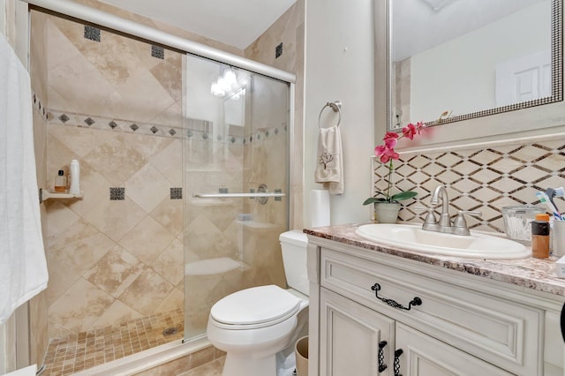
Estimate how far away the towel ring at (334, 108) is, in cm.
150.5
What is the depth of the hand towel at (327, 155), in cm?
144.2
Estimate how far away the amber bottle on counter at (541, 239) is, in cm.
61.1
